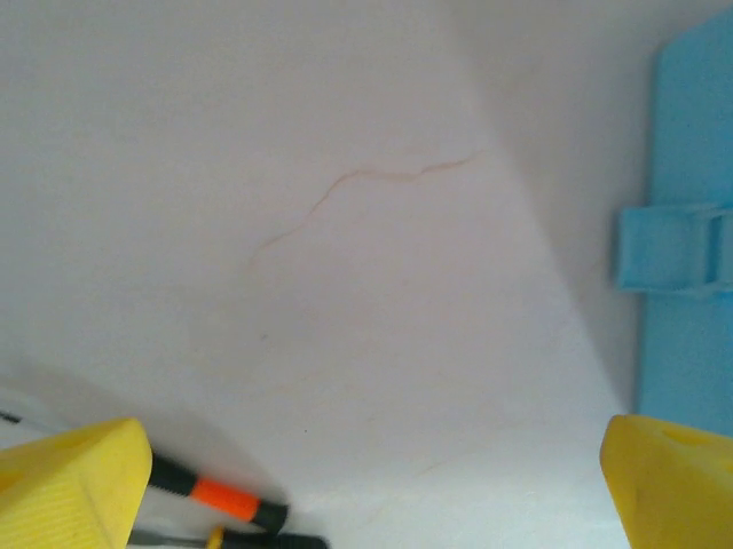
Which is the more distant of point x=708, y=439 and point x=687, y=316?
Answer:
point x=687, y=316
how far away is point x=654, y=494 from the camera in this shot
Answer:
78 mm
Judge whether the latch located at x=670, y=246 lies more than 330 mm away from the camera. Reply YES or NO.
Answer:
NO
